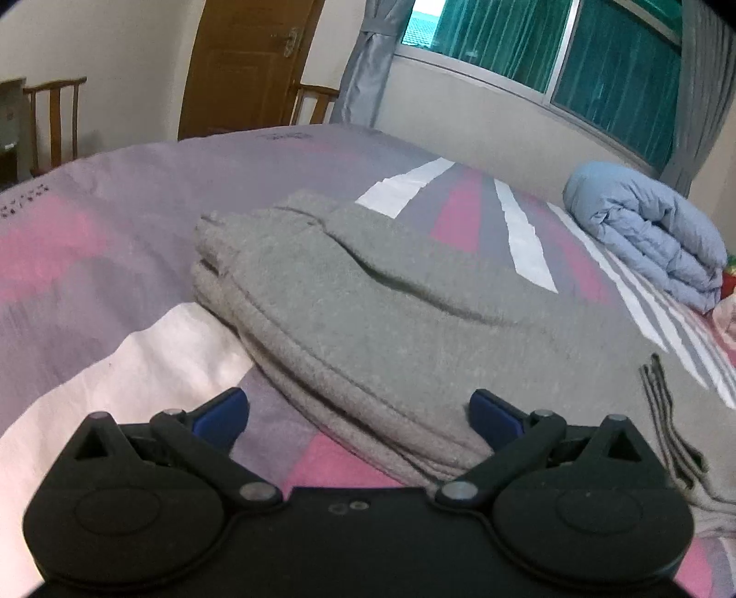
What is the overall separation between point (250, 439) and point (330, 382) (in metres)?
0.04

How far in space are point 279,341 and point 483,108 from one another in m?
1.68

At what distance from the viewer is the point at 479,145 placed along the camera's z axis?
142.7cm

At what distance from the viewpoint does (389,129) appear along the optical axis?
149.9 centimetres

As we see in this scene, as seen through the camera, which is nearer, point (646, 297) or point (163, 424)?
point (163, 424)

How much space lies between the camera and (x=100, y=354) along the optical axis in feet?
0.40

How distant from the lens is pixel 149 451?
7.6cm

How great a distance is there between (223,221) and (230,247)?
0.075 feet

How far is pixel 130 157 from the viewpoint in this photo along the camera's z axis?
0.32 meters

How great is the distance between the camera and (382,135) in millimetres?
1069

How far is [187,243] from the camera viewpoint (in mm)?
214

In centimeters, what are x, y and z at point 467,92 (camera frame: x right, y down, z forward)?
(50.1, -105.3, 132.6)

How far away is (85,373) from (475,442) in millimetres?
166

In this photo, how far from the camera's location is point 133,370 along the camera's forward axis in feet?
0.41

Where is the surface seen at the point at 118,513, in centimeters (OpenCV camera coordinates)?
(-4.5, 3.7, 4.4)

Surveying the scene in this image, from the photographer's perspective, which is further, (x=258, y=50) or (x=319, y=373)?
(x=258, y=50)

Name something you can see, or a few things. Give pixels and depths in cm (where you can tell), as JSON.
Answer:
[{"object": "wooden door", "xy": [244, 64], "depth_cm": 142.4}, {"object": "folded pale blue duvet", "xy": [653, 234]}]

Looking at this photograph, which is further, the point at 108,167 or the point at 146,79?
the point at 146,79
